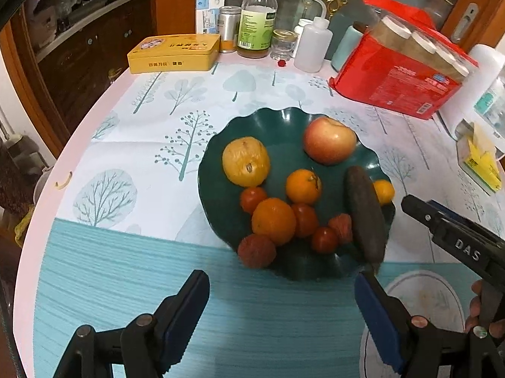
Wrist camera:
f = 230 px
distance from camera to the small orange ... 26.9 centimeters
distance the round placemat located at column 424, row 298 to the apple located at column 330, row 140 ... 24.3 centimeters
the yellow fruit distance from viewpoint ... 23.4 centimeters
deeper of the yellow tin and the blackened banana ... The yellow tin
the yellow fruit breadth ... 5.1 centimeters
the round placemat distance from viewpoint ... 25.5 centimeters
